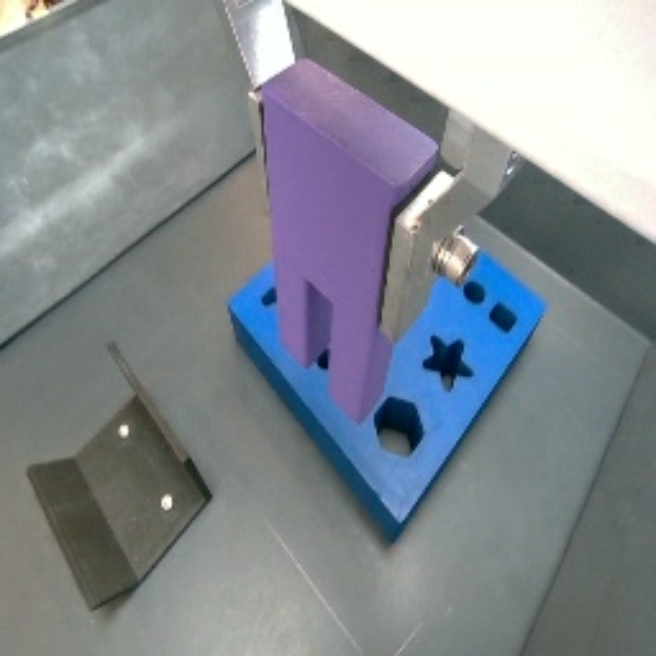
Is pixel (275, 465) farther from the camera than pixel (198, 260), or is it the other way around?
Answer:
pixel (198, 260)
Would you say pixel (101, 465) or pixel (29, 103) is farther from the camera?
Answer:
pixel (29, 103)
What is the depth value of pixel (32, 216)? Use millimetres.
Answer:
455
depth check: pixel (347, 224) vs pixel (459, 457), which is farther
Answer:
pixel (459, 457)
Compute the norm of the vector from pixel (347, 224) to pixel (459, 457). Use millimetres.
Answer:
308
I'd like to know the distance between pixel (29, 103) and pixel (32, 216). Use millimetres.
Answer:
97
